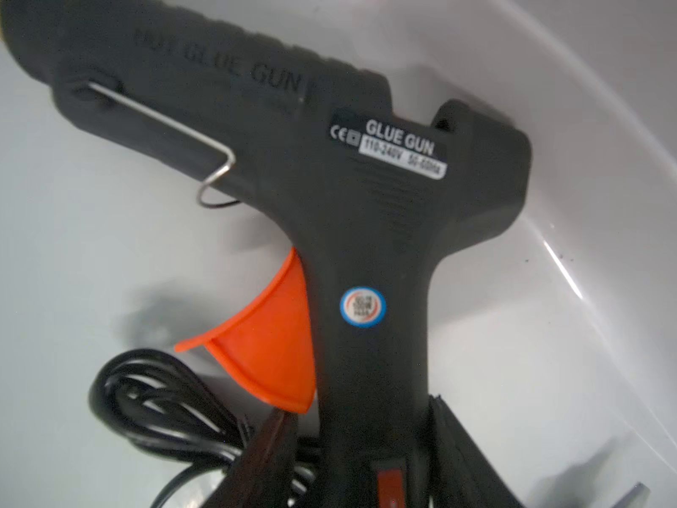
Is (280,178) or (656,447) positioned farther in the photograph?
(656,447)

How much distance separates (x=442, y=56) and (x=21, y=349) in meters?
0.17

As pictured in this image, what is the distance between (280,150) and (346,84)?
2.5cm

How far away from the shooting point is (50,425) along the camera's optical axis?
0.374ft

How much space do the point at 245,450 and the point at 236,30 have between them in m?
0.10

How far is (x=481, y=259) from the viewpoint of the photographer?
0.12m

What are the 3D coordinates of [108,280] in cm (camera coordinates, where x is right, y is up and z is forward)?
(-8.2, -0.9, 10.8)

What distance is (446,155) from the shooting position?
0.259 feet

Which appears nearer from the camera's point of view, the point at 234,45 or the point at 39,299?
the point at 234,45

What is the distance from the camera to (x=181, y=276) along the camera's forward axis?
110 millimetres

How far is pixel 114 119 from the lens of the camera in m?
0.08

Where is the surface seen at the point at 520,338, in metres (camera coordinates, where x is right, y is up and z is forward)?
(0.079, -0.034, 0.119)

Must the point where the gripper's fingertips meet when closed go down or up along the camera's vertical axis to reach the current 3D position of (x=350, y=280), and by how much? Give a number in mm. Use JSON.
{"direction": "up", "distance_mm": 43}

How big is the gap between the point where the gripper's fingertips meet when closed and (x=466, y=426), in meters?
0.06

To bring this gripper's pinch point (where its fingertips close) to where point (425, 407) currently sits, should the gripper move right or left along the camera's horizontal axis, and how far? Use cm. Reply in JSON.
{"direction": "right", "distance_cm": 1.7}

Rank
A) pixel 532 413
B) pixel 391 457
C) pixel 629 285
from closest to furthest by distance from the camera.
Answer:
pixel 391 457 → pixel 629 285 → pixel 532 413

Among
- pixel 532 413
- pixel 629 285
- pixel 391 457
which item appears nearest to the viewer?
pixel 391 457

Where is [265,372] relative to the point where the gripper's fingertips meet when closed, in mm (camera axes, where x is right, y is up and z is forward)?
(-28, 18, -12)

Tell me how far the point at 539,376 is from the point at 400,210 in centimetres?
10.5

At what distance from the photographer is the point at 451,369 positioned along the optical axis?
121 mm

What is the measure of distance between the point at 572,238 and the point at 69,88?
16.3 cm

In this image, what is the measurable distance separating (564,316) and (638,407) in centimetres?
5.8

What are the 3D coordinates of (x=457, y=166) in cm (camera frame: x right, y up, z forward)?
(3.4, 2.3, 7.9)

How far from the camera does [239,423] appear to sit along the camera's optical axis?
11.4 cm

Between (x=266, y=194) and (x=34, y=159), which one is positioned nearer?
(x=266, y=194)

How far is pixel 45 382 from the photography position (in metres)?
0.11

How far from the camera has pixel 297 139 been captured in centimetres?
7.8
